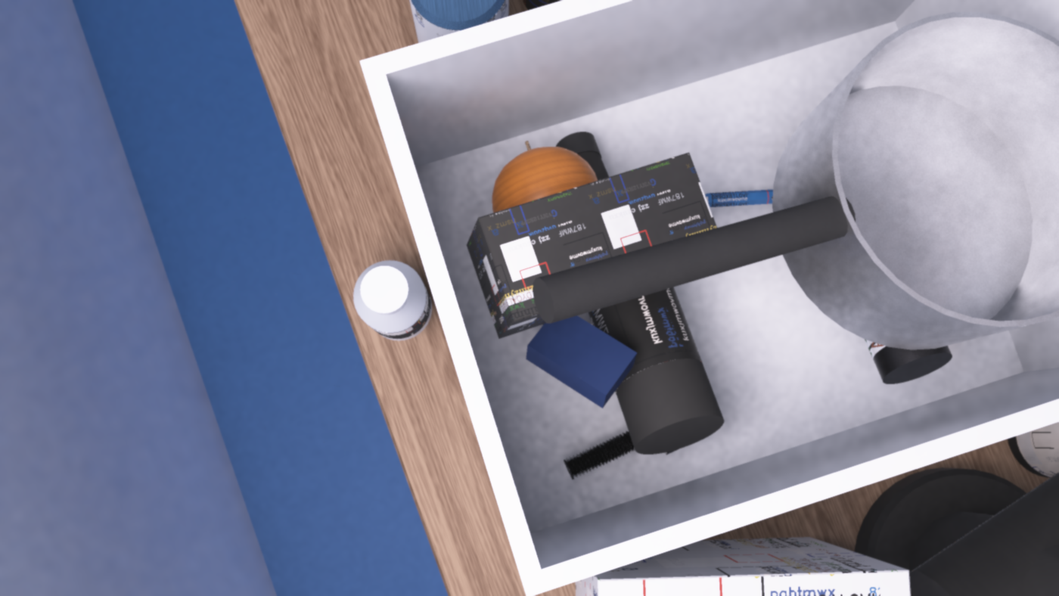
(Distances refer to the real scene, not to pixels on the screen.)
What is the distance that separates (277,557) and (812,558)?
3.697 ft

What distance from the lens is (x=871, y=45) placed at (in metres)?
0.85

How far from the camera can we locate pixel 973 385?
32.41 inches

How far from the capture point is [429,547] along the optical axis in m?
1.65

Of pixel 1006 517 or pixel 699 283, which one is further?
pixel 699 283

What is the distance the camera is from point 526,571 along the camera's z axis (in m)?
0.59

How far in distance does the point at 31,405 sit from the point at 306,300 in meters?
0.69

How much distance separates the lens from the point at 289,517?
1652 mm

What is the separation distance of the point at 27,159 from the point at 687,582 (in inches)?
37.72

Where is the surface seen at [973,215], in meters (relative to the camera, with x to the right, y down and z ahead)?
(0.266, -0.050, 0.680)

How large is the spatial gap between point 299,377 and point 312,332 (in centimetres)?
6.8

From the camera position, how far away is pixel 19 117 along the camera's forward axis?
1.28m

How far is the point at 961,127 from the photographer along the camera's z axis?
0.69 m

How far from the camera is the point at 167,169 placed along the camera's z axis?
170.9cm

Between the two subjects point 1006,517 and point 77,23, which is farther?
point 77,23

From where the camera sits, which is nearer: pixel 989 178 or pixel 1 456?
pixel 989 178

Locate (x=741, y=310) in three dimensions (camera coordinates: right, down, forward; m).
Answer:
(0.155, 0.009, 0.826)
